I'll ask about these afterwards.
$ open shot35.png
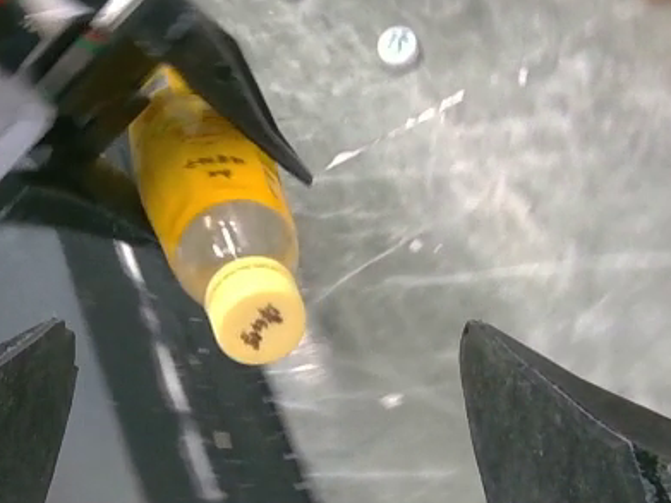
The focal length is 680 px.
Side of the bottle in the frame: left.
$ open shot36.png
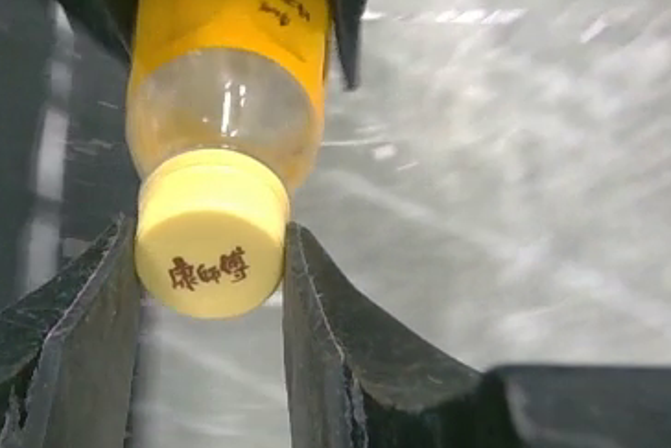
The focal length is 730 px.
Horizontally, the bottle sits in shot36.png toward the left.
